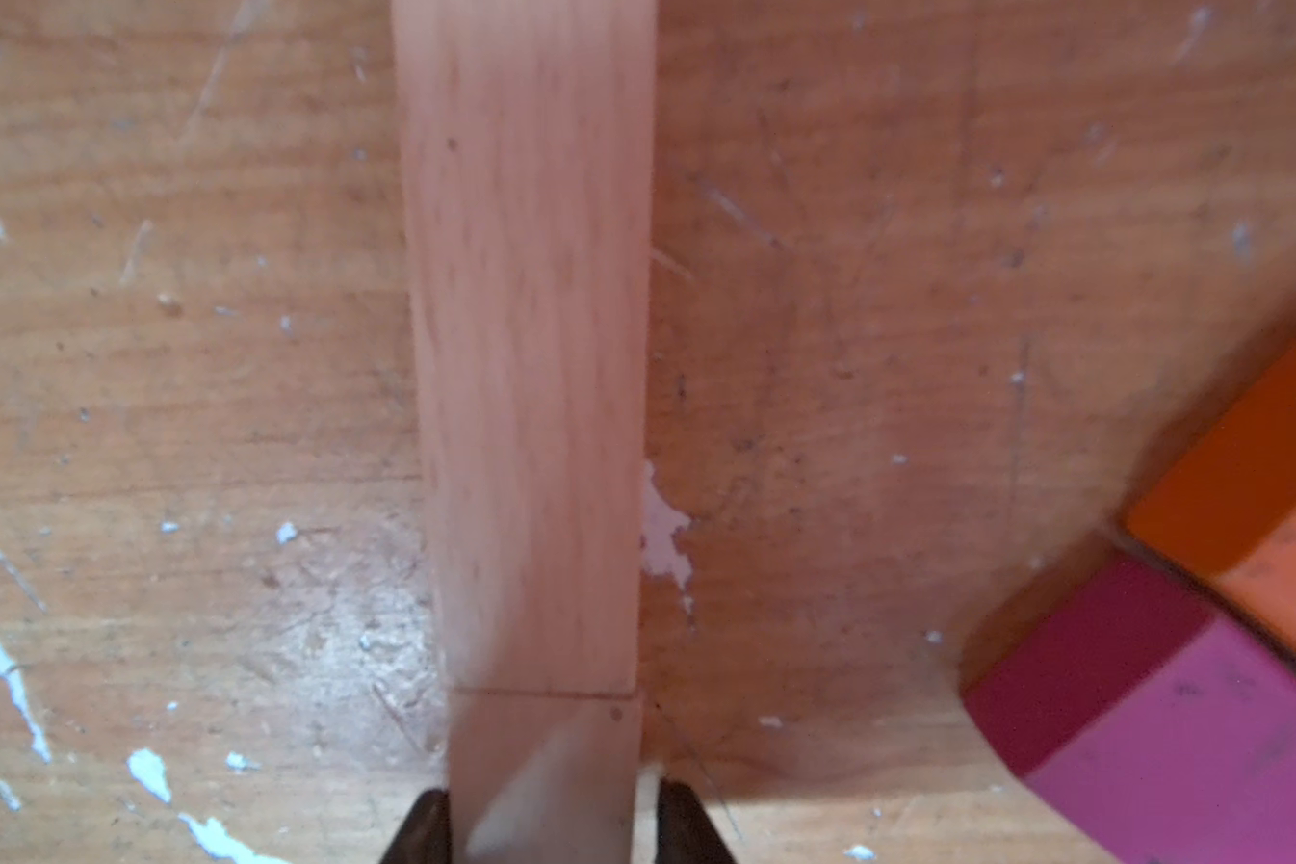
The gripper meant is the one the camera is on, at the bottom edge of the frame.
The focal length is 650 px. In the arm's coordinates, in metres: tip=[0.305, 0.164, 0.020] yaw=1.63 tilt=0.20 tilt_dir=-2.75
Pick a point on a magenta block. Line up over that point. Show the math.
Magenta block: at (1216, 775)
Where the gripper would land: (564, 825)
Offset right in the picture ≈ 0.079 m
Offset up in the picture ≈ 0.019 m
Picture right, in the arm's axes = (cos(yaw), sin(yaw)) = (cos(1.63), sin(1.63)) = (-0.059, 0.998)
Picture up, in the arm's axes = (-sin(yaw), cos(yaw)) = (-0.998, -0.059)
Move = offset right × picture right + offset up × picture up = 0.079 × (-0.059, 0.998) + 0.019 × (-0.998, -0.059) = (-0.024, 0.078) m
New position = tip + move = (0.305, 0.164) + (-0.024, 0.078) = (0.281, 0.242) m
Distance to move = √((-0.024)² + 0.078²) = 0.082 m
Lined up before moving (within 0.02 m)? 0.082 ≥ 0.02, so no
